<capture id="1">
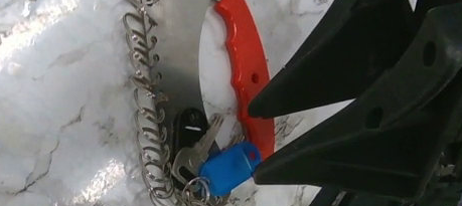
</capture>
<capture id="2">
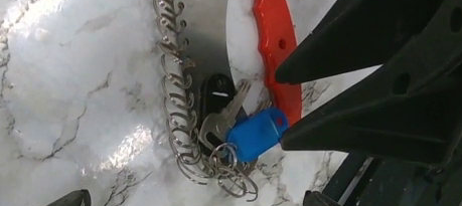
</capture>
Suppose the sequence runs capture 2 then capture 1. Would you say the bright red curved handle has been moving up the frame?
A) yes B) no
B)

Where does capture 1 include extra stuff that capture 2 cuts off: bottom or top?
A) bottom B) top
B)

